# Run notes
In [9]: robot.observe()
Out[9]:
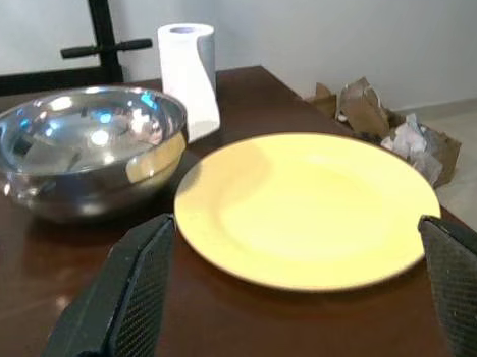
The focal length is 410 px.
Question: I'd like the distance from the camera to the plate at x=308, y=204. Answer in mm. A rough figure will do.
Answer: ~347 millimetres.

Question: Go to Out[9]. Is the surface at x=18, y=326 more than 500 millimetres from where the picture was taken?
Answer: No.

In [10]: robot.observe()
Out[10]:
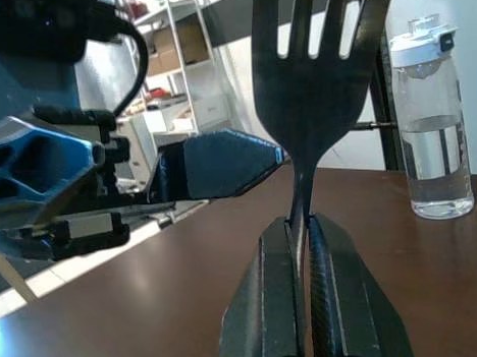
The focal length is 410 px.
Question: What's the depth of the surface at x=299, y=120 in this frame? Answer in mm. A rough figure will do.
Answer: ~113 millimetres.

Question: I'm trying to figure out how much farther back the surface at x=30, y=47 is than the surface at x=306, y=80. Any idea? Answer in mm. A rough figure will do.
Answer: ~76 millimetres.

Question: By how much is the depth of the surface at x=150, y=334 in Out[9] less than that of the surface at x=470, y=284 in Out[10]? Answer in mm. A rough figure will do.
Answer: 276 millimetres.

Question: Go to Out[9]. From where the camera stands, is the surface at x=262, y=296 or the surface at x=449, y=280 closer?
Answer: The surface at x=449, y=280.

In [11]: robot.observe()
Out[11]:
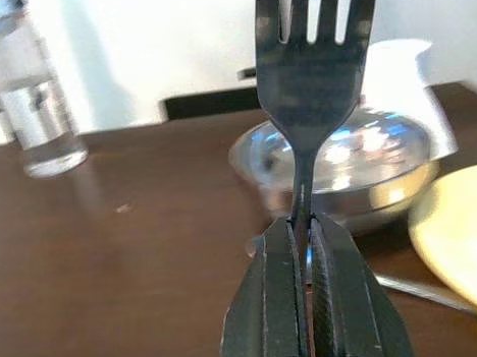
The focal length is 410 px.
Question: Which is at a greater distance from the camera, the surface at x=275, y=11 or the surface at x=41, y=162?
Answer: The surface at x=41, y=162.

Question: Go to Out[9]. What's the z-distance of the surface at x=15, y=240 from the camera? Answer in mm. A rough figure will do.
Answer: ~316 millimetres.

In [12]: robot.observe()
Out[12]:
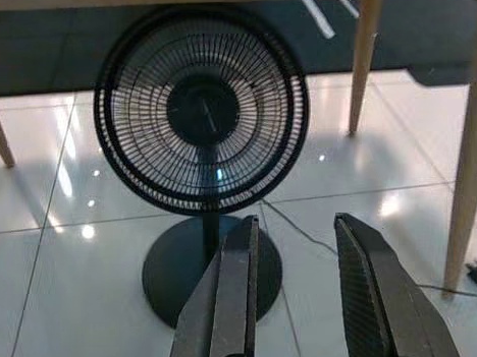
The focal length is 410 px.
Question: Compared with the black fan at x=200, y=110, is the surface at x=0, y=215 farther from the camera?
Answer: Yes.

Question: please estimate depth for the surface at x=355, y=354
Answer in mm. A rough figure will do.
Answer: ~84 millimetres.

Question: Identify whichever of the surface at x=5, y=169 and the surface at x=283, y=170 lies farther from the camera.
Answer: The surface at x=5, y=169.

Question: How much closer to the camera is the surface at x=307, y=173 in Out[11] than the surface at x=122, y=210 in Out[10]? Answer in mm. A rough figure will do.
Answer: 55 millimetres.

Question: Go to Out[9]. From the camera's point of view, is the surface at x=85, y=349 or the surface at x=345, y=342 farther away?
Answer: The surface at x=345, y=342.

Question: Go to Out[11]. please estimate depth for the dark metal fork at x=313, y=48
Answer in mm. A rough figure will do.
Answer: ~112 millimetres.

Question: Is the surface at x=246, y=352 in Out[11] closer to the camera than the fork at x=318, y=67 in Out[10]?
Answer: Yes.

